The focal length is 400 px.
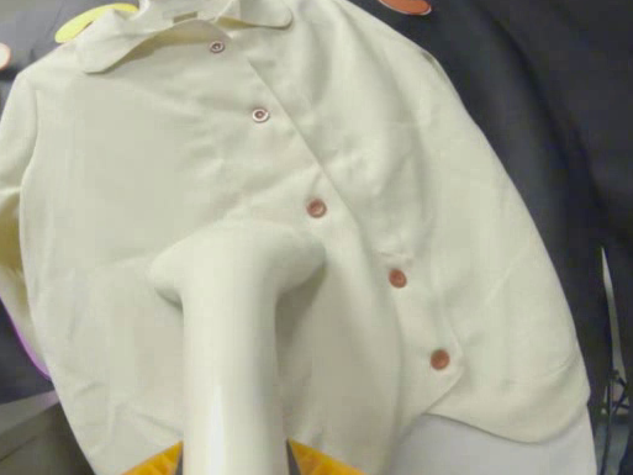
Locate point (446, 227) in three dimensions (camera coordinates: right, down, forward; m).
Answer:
(0.104, -0.011, 0.312)

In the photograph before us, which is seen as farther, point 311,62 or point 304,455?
point 311,62

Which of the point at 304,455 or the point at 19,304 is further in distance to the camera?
the point at 19,304

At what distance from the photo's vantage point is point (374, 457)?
244mm

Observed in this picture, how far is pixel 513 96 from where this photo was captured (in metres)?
0.79

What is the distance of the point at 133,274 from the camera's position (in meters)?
0.26

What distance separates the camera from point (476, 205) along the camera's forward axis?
0.32 meters

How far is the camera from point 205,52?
0.33 m

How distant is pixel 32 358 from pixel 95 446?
502 millimetres

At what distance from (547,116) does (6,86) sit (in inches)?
46.51

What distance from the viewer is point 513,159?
2.497 ft

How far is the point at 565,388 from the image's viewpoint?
10.77 inches

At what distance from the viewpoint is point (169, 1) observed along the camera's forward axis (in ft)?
1.23

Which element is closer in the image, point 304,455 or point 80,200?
point 304,455

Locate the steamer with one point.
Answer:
[233,406]

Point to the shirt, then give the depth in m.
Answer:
[233, 185], 0.295 m

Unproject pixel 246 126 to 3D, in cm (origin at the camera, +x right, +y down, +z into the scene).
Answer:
(-5.4, -10.4, 31.5)

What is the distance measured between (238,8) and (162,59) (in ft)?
0.38

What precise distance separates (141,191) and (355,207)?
0.16 m
